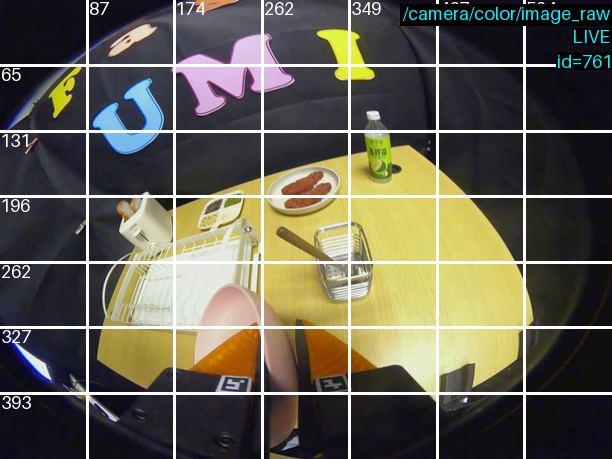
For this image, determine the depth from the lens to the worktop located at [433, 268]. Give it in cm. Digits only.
31.4
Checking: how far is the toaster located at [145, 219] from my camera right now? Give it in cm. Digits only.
47.3
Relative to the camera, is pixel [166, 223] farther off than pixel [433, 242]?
Yep
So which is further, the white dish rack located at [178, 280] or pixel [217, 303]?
white dish rack located at [178, 280]
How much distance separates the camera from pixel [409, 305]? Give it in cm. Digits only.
28.1
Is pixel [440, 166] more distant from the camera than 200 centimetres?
Nope
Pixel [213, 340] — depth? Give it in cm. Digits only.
18.6
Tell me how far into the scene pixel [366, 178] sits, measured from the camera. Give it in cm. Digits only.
55.2
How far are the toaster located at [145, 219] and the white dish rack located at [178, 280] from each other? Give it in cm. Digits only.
23.8
